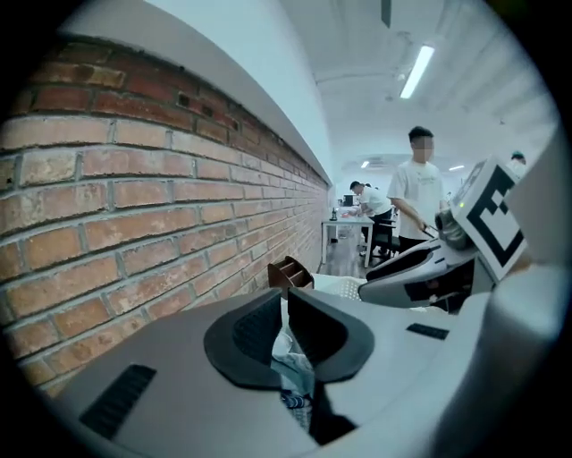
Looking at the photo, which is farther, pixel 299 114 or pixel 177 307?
pixel 299 114

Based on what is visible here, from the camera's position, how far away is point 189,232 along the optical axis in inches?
10.75

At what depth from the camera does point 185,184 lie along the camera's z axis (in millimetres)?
256

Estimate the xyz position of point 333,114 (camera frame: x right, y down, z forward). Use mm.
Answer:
(1102, -2433, 2380)

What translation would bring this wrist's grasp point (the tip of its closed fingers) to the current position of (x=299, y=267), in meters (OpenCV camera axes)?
(0.054, 0.110, 0.399)

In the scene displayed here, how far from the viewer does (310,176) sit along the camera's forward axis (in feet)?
4.419

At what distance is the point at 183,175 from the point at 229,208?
160mm

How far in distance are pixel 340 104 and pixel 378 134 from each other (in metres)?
1.056

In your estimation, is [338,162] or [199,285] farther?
[338,162]

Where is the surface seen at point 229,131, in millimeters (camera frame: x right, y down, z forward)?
(-171, -292, 356)

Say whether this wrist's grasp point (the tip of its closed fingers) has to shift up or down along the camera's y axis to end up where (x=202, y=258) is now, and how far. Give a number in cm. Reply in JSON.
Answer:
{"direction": "down", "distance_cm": 3.1}

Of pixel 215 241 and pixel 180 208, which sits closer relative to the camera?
pixel 180 208

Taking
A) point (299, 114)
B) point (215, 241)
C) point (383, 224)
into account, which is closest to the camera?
point (215, 241)

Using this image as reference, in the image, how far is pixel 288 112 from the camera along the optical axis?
17.16 inches

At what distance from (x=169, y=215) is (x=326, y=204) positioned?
2674mm

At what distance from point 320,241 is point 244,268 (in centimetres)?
173.3

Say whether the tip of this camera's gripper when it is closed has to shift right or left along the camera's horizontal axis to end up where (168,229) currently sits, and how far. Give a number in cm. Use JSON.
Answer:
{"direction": "left", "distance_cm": 24.4}

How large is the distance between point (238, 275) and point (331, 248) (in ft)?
8.952

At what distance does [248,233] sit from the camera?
0.473 meters

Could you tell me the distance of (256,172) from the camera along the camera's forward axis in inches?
19.76

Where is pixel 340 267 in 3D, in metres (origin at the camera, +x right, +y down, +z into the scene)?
(0.945, 0.705, 2.112)

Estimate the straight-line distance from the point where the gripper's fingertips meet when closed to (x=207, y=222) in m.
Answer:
0.297

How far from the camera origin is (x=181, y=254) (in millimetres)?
253

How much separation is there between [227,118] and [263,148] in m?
0.215

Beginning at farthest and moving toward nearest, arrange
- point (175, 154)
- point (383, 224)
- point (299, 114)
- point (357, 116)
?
point (357, 116) > point (383, 224) > point (299, 114) > point (175, 154)

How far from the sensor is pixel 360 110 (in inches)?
84.22

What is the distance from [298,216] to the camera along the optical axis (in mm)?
1002
